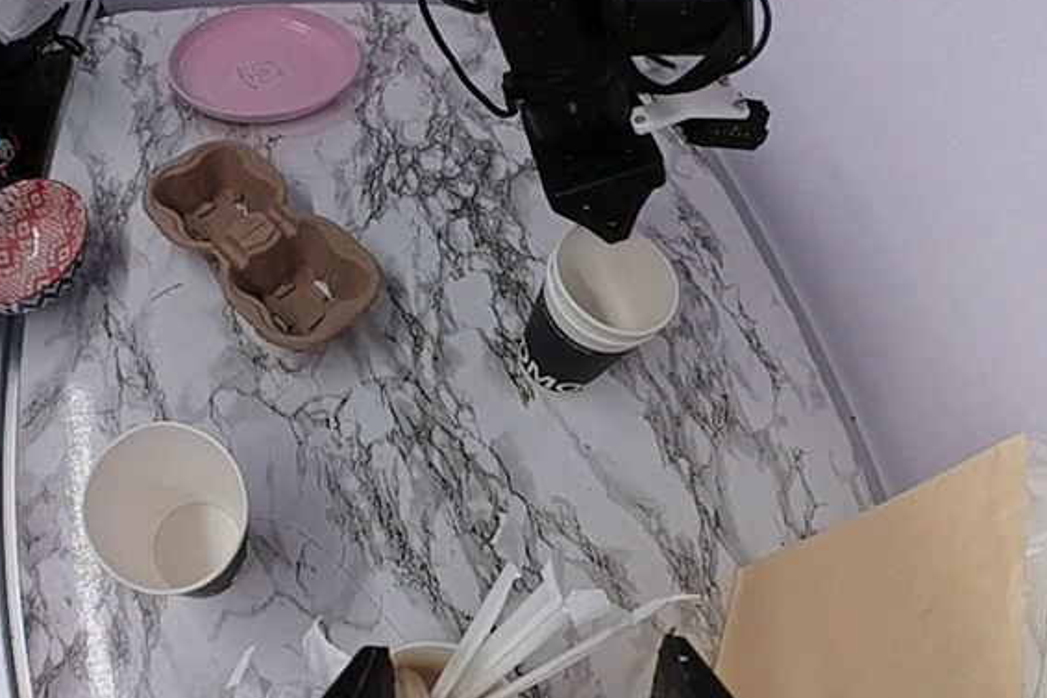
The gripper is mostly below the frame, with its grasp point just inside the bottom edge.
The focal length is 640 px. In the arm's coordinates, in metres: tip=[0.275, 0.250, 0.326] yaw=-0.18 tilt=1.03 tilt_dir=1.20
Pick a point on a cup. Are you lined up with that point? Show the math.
Cup: at (165, 515)
Where the gripper would land if lowered straight down: (370, 690)
Error right in the picture ≈ -0.143 m
Error up in the picture ≈ 0.095 m
Picture right, in the arm's axes = (cos(yaw), sin(yaw)) = (cos(-0.18), sin(-0.18)) = (0.984, -0.179)
Picture up, in the arm's axes = (-sin(yaw), cos(yaw)) = (0.179, 0.984)
Move = error right × picture right + error up × picture up = -0.143 × (0.984, -0.179) + 0.095 × (0.179, 0.984) = (-0.124, 0.119) m
New position = tip + move = (0.275, 0.250) + (-0.124, 0.119) = (0.151, 0.369) m
Distance to move = √((-0.124)² + 0.119²) = 0.172 m
Lined up (within 0.02 m)? 0.172 ≥ 0.02, so no
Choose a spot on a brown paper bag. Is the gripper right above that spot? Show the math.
Brown paper bag: at (872, 654)
Where the gripper would land if lowered straight down: (370, 690)
Error right in the picture ≈ 0.237 m
Error up in the picture ≈ 0.001 m
Picture right, in the arm's axes = (cos(yaw), sin(yaw)) = (cos(-0.18), sin(-0.18)) = (0.984, -0.179)
Picture up, in the arm's axes = (-sin(yaw), cos(yaw)) = (0.179, 0.984)
Move = error right × picture right + error up × picture up = 0.237 × (0.984, -0.179) + 0.001 × (0.179, 0.984) = (0.233, -0.041) m
New position = tip + move = (0.275, 0.250) + (0.233, -0.041) = (0.508, 0.209) m
Distance to move = √(0.233² + (-0.041)²) = 0.237 m
Lined up (within 0.02 m)? 0.237 ≥ 0.02, so no
